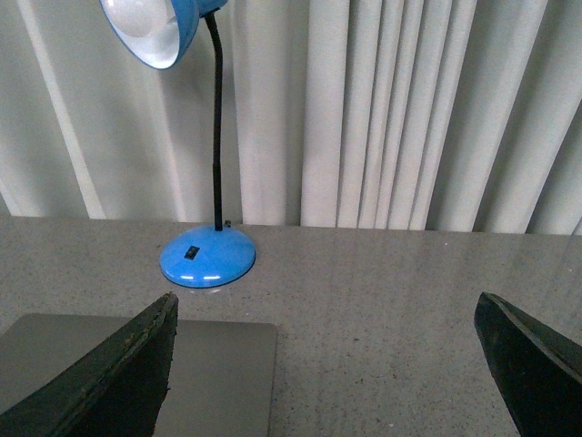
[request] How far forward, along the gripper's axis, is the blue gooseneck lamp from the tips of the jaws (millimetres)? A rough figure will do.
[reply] 343mm
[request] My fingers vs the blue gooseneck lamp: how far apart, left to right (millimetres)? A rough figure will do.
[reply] 129mm left
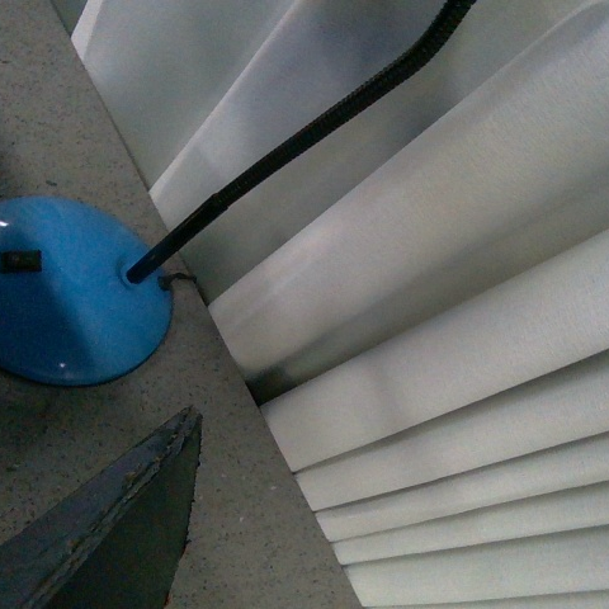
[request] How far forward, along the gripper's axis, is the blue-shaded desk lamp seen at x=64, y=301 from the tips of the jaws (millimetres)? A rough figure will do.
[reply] 208mm
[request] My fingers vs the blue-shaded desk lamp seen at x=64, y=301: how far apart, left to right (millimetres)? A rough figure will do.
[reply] 202mm left
